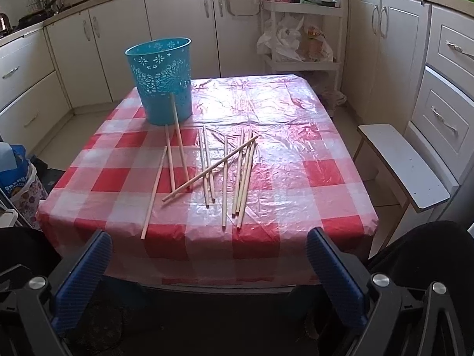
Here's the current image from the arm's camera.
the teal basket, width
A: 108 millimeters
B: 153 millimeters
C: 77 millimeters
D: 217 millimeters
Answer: A: 108 millimeters
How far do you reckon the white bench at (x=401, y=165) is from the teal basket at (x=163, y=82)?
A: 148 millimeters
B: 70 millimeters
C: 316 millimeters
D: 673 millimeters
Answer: D: 673 millimeters
